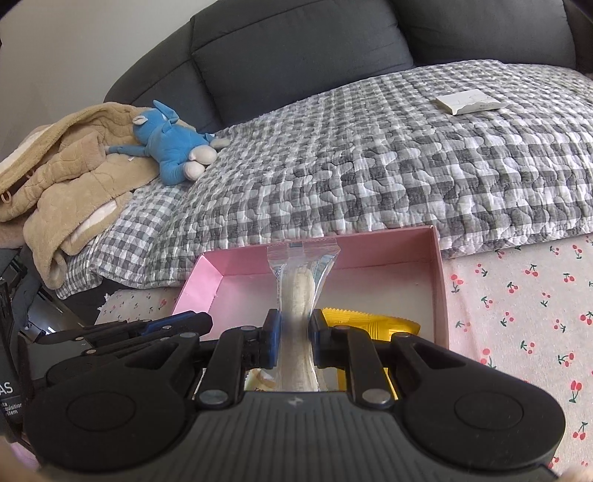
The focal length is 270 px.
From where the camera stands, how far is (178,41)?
0.65 m

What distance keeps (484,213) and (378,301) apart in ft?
0.42

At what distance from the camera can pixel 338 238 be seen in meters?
0.24

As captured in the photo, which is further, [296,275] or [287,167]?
[287,167]

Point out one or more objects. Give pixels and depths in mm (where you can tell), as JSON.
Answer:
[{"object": "beige blanket", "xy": [66, 178], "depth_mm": 598}, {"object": "white packet", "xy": [469, 101]}, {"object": "clear-wrapped pale snack bar", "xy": [296, 292]}, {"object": "yellow snack packet", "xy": [366, 322]}, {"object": "pink open box", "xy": [440, 296], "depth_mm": 169}]

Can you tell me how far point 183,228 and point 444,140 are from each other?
36.2 cm

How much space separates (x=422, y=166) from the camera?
0.24 m

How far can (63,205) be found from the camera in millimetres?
523

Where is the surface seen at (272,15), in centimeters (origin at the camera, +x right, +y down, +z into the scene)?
(-5.5, -62.2, 52.5)

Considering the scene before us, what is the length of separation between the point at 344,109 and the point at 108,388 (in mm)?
512

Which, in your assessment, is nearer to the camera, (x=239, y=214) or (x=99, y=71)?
(x=239, y=214)

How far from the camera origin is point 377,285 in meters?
0.24

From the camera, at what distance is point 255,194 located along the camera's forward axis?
34.0cm

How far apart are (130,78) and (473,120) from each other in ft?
3.52

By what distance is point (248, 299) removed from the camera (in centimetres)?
29.1

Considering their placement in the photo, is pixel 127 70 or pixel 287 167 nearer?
pixel 287 167

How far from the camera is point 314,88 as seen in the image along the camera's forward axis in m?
0.59

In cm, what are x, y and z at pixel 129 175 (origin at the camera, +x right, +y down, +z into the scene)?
(-44.9, -21.0, 63.7)
